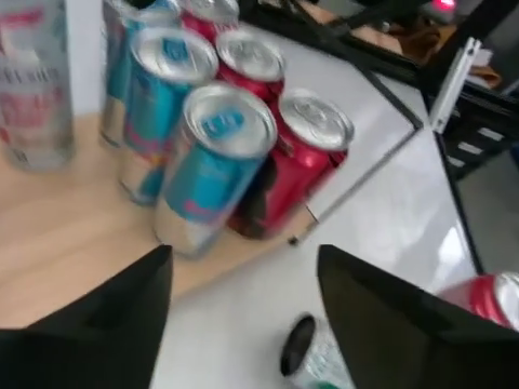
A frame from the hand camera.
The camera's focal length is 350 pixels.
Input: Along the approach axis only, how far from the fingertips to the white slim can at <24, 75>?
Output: ~12.4 centimetres
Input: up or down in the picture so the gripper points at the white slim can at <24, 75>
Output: up
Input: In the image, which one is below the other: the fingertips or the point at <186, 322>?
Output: the point at <186, 322>
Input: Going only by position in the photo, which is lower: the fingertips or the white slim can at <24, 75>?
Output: the fingertips
